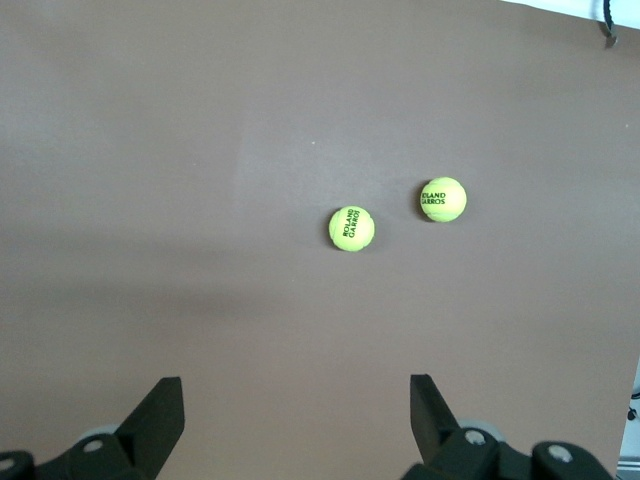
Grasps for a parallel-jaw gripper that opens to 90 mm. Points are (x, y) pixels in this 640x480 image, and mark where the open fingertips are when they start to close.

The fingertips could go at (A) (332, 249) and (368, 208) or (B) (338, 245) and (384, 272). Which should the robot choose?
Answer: A

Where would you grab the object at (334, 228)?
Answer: [[342, 255], [359, 201]]

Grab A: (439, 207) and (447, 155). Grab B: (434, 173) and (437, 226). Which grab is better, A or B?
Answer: B

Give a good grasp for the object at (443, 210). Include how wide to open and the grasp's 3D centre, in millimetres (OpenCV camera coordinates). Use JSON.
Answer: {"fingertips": [[440, 170], [440, 227]], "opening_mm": 88, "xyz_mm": [184, -66, 601]}

